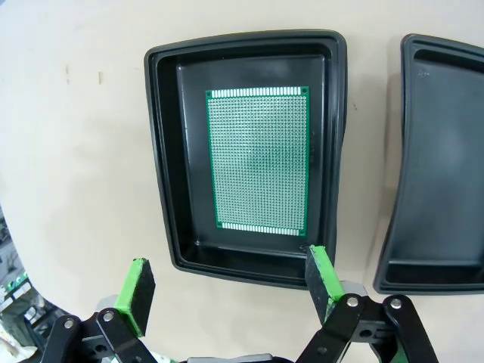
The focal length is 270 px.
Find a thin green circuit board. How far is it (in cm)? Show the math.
Pixel: (258, 125)
Edges: (211, 161), (308, 161)
Size in pixels = 308 - 211 = 97 px
True size ~ 7.8 cm
Depth = focal length * true size / size in pixels = 270 * 7.8 / 97 = 21.7 cm
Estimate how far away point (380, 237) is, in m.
0.203
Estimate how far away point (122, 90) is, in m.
0.226
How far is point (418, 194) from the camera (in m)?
0.181
